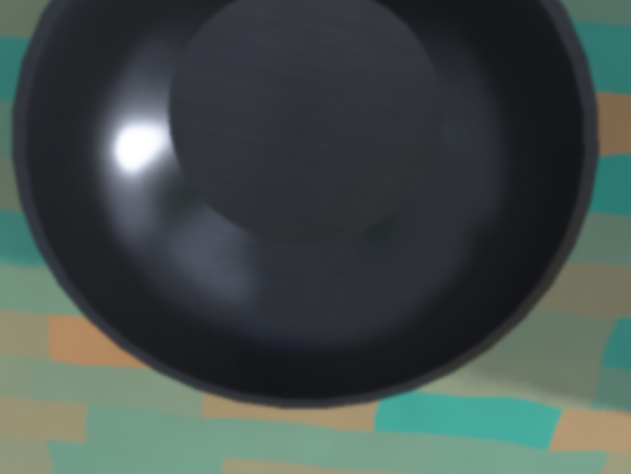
[request] Can you tell how far the bowl at (306, 136) is from the camera? [cm] Reply in plain English.
[reply] About 23.7 centimetres.
[request] What is the depth value of the surface at (19, 153)? [cm] Reply in plain English.
[reply] That's 20.2 centimetres.
[request] Say which is nearer to the lens: the surface at (197, 305) or the surface at (575, 143). Reply in plain English.
[reply] The surface at (575, 143) is nearer the lens.
[request] How far off is the surface at (297, 149) from whoever took this picture? [cm] Reply in plain English.
[reply] The surface at (297, 149) sits about 23.8 centimetres away.
[request] From this vantage point, how far off is the surface at (205, 368)? [cm] Reply in plain English.
[reply] Depth: 23.4 centimetres.
[request] Any idea how far the surface at (297, 149) is from the surface at (575, 143)? [cm] Reply in plain English.
[reply] That's roughly 6.8 centimetres.
[request] I'm wondering how far the bowl at (306, 136) is from the surface at (19, 153). [cm] Reply in plain English.
[reply] Best guess: 7.0 centimetres.
